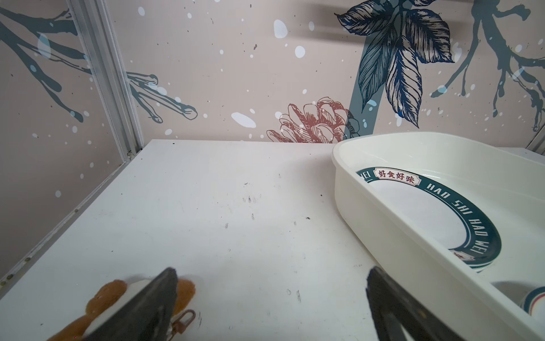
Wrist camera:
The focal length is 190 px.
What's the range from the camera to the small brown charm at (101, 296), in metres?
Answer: around 0.156 m
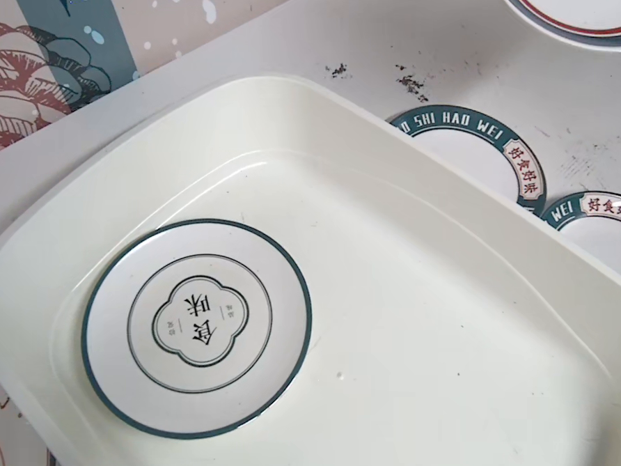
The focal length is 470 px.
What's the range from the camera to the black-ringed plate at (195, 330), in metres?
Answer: around 0.387 m
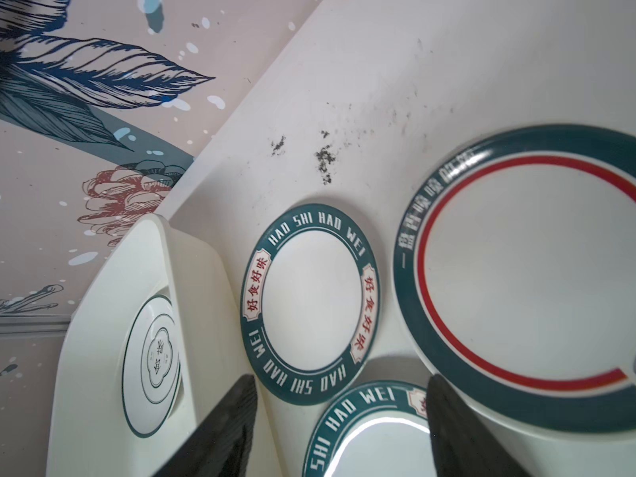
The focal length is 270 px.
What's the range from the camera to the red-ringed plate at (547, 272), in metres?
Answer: around 0.163 m
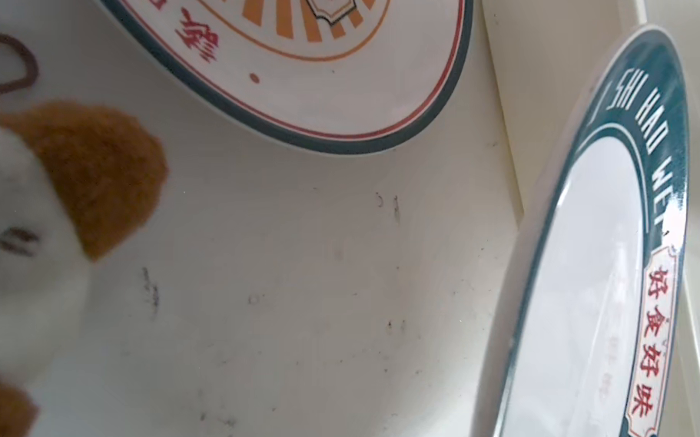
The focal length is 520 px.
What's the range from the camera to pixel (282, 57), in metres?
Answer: around 0.180 m
